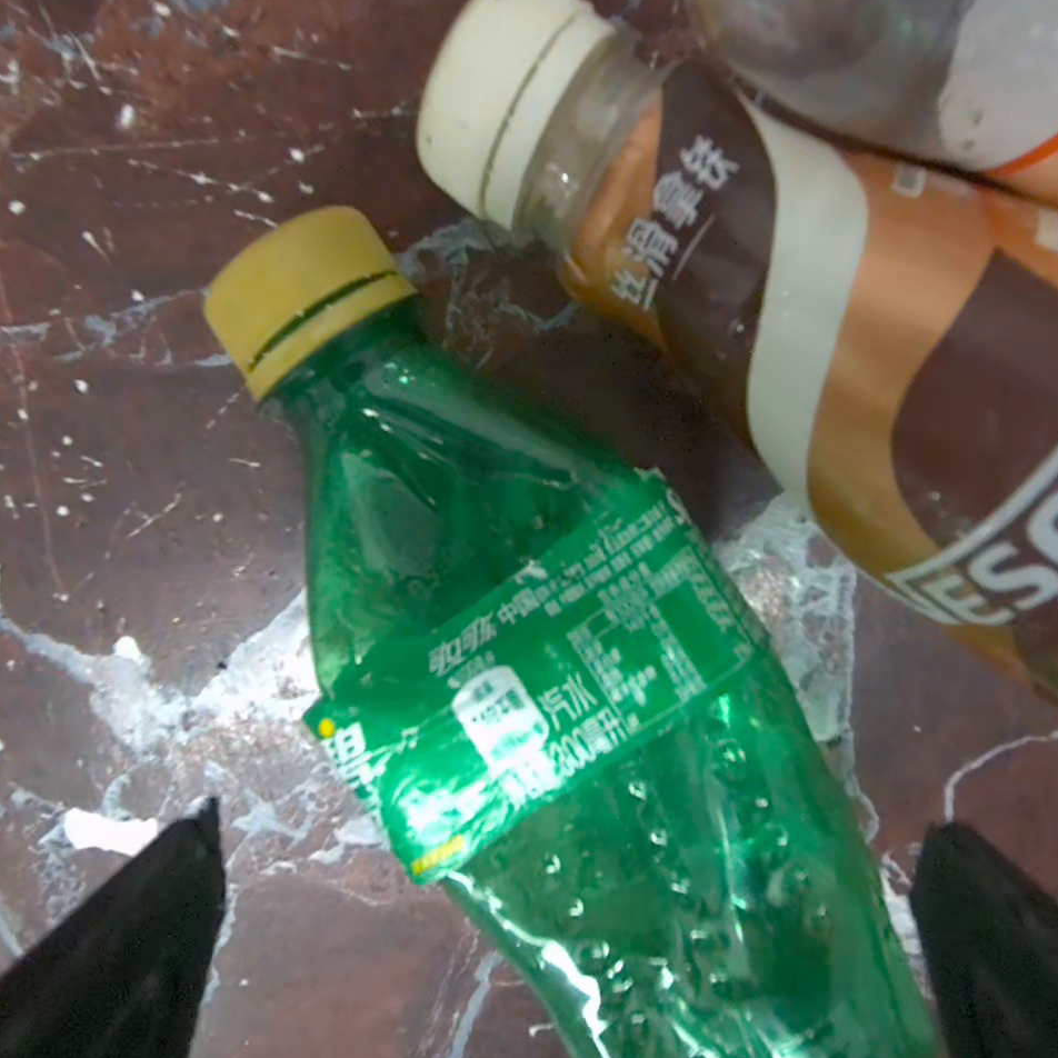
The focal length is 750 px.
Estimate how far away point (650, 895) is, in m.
0.117
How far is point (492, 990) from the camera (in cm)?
16.9
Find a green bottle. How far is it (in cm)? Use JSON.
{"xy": [559, 725], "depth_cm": 11.3}
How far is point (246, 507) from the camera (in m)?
0.146
